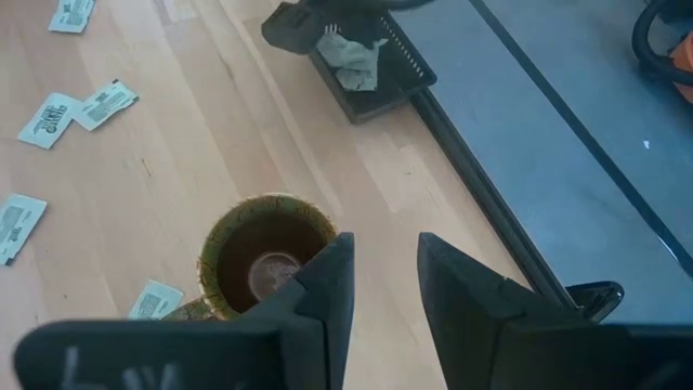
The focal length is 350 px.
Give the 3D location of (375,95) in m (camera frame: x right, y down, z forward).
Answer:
(0.039, -0.120, 0.437)

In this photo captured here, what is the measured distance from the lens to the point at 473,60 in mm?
1681

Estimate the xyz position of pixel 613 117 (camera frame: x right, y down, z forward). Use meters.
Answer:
(1.332, -0.366, 1.706)

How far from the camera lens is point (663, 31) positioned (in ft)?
6.42

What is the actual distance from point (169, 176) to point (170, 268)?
0.317 ft

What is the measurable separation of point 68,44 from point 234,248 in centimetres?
33.6

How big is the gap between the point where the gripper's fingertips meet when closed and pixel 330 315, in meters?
0.04

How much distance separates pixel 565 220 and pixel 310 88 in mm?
1415

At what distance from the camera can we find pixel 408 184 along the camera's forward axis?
0.41 meters

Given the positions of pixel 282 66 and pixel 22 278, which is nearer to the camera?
pixel 22 278

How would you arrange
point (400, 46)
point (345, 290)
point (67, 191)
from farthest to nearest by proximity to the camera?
point (400, 46) → point (67, 191) → point (345, 290)

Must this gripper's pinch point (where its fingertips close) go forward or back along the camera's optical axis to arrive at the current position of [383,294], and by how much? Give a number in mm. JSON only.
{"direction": "forward", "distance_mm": 249}

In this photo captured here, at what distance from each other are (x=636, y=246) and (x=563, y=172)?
0.42m

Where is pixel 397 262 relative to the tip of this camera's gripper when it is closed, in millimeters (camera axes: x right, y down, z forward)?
(47, 57, 263)

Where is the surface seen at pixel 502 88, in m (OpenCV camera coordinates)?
(0.754, -0.490, 1.647)

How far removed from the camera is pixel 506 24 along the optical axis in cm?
182.1

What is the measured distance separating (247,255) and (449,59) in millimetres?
1616

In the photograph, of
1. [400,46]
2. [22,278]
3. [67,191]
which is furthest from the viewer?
[400,46]

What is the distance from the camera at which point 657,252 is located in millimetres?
1467

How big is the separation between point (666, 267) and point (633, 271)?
0.17 metres

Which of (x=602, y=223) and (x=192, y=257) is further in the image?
(x=602, y=223)

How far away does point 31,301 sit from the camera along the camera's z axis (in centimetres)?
30.6

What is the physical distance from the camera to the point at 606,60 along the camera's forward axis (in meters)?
1.85

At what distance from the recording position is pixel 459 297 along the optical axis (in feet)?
0.24

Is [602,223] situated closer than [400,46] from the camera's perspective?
No

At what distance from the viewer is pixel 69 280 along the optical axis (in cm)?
31.7

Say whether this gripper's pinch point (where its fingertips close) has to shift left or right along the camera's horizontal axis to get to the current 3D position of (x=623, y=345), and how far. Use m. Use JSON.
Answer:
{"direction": "right", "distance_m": 0.018}
